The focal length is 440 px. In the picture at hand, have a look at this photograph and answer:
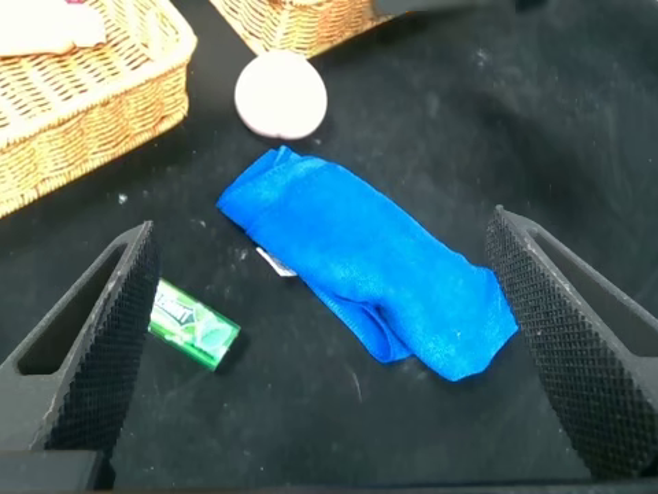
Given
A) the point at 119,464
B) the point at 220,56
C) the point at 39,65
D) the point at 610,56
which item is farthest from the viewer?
the point at 610,56

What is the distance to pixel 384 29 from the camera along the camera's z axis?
44.0 centimetres

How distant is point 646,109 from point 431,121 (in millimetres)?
273

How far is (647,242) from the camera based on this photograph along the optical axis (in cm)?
42.9

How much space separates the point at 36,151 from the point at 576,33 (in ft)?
1.863

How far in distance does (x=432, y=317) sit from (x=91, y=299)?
0.218 meters

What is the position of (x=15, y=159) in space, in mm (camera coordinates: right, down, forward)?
(-179, -50, 236)

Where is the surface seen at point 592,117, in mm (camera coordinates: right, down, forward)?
(270, -134, 480)

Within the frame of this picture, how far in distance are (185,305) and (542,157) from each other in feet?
1.165

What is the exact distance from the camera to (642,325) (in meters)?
0.090

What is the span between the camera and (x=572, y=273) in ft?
0.339

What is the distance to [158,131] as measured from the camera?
316mm

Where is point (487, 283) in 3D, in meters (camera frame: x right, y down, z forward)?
(0.099, 0.023, 0.290)

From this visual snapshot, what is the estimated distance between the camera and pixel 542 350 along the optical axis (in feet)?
0.344

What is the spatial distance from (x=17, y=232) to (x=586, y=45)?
0.596 metres

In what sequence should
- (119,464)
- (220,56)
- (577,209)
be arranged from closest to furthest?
(119,464) < (220,56) < (577,209)

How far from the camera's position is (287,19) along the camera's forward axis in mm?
339

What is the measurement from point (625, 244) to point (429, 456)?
10.83 inches

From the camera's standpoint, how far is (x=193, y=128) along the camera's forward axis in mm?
332

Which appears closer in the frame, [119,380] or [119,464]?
[119,380]

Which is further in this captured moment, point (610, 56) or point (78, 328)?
point (610, 56)

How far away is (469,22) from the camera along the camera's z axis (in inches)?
19.03

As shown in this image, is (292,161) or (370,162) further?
(370,162)
